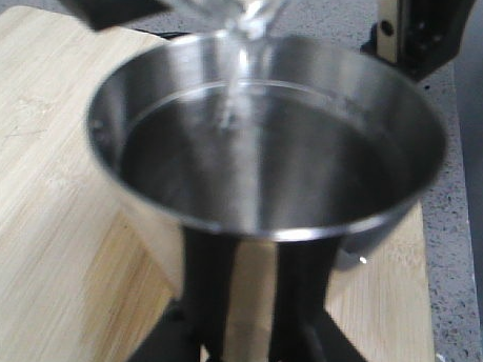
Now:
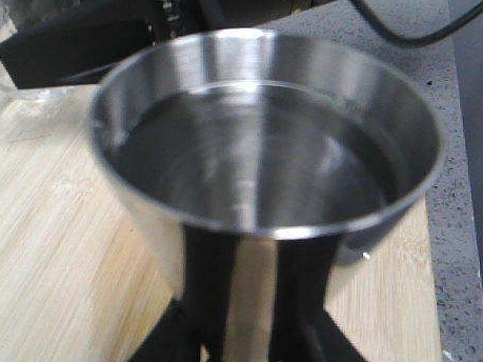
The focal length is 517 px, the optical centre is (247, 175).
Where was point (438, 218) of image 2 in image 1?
[433, 221]
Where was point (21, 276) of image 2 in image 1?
[13, 270]
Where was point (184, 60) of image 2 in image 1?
moved
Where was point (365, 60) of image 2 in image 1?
moved
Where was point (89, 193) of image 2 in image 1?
[84, 188]
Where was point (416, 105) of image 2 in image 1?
moved
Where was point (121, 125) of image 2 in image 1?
moved
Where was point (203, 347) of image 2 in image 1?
on the gripper
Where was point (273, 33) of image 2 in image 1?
moved
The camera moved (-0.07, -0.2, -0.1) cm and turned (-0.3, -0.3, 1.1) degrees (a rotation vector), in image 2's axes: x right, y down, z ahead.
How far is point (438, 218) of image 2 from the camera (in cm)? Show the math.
Match in image 1: (433, 221)
Lens distortion: small
Corrected for the turn = (433, 221) rotated by (0.3, 0.3, -1.1) degrees = (437, 215)
Parallax in y = 215 - 218 = -3 px, too small to triangulate
Estimated depth ≈ 28.1 cm
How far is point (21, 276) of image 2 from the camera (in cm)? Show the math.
Match in image 1: (13, 270)
Lens distortion: small
Corrected for the turn = (13, 270) rotated by (0.3, 0.3, -1.1) degrees = (18, 271)
Parallax in y = 271 - 276 = -5 px, too small to triangulate
Estimated depth ≈ 20.8 cm
